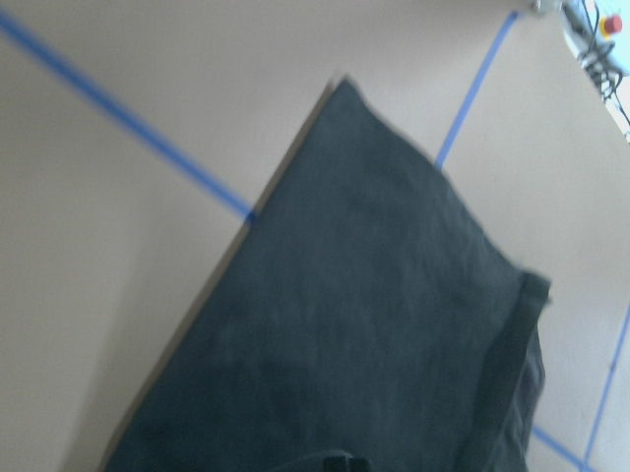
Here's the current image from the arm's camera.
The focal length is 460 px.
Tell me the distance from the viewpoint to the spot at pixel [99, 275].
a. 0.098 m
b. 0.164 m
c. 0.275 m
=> c. 0.275 m
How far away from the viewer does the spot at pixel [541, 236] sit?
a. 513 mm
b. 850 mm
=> a. 513 mm
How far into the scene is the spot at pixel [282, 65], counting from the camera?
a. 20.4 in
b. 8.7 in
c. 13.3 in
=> c. 13.3 in
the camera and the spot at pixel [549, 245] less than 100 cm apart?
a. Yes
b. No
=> a. Yes
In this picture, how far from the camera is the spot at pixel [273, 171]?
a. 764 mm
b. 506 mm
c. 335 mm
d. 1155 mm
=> c. 335 mm
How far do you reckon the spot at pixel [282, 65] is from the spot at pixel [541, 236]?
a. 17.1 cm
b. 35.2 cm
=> b. 35.2 cm
